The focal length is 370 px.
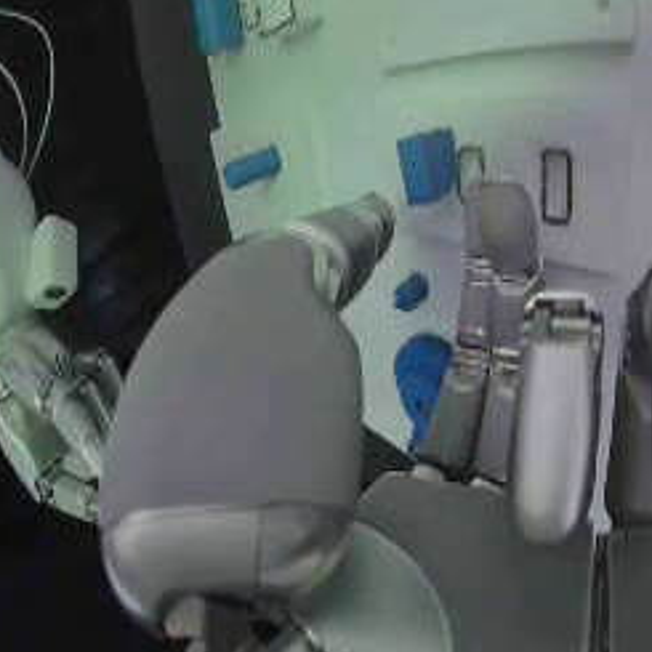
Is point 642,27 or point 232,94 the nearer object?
point 642,27

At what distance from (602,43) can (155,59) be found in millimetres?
507

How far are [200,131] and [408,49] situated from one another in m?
0.287

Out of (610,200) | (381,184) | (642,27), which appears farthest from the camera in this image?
(381,184)

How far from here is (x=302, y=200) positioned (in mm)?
236

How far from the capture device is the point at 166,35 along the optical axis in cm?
35.6

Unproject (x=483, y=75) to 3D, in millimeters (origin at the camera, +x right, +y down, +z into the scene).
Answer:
(58, -77, 116)

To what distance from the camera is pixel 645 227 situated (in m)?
0.091

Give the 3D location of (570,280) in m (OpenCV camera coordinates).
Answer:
(0.097, -0.013, 0.122)

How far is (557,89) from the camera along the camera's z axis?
0.096 m

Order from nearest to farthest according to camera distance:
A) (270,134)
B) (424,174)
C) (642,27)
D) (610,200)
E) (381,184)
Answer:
(642,27) → (610,200) → (424,174) → (381,184) → (270,134)

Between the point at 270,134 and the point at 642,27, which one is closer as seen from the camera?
the point at 642,27

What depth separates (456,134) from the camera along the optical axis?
13.4 cm

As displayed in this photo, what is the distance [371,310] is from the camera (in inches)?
9.40

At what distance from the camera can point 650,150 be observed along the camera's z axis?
3.13 inches

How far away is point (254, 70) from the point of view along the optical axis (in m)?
0.233

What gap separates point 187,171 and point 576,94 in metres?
0.443

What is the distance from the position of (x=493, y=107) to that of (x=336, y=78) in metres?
0.092

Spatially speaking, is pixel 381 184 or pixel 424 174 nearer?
pixel 424 174

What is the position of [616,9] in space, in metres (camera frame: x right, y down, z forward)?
(0.086, -0.078, 0.068)

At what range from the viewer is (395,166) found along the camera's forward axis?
167 millimetres

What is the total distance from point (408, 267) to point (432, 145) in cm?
7.3
